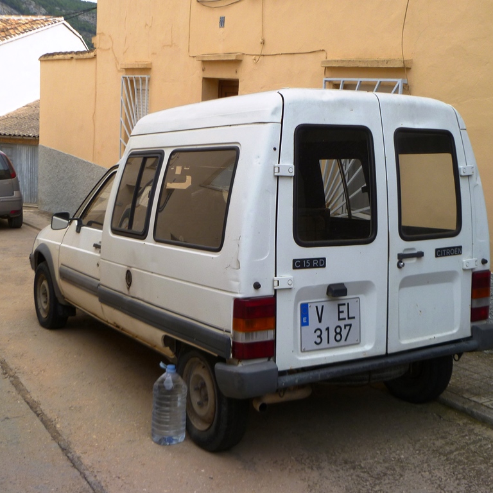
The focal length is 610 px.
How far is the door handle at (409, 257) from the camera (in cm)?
295.4
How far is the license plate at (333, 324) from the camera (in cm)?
278.5
